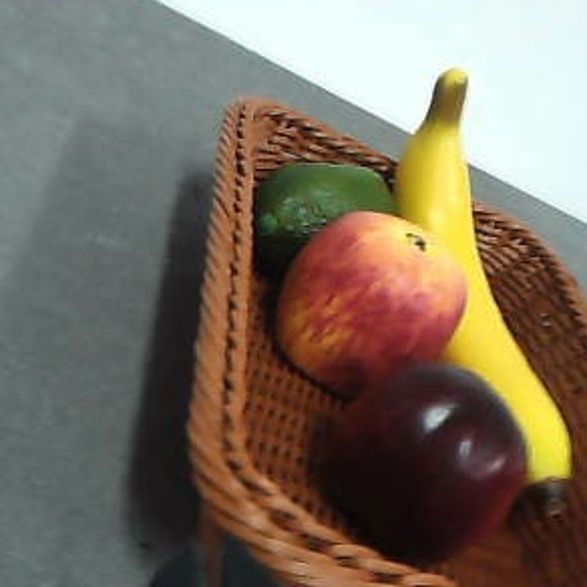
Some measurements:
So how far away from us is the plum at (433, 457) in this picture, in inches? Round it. 11
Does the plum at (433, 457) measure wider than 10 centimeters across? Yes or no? No.
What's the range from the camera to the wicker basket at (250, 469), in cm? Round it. 23
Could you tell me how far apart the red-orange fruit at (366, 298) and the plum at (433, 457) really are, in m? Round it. 0.07
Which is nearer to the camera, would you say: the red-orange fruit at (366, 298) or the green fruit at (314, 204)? red-orange fruit
